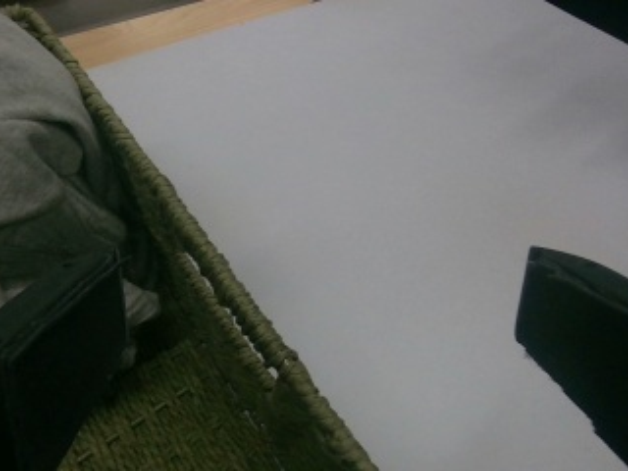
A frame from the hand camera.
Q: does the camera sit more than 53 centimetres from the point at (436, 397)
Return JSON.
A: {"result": false}
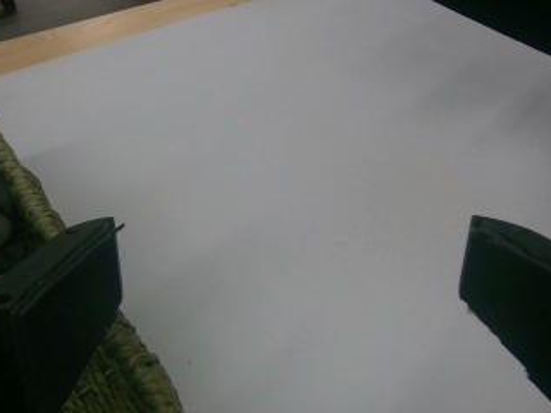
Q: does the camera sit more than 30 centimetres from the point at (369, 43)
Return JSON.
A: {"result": true}
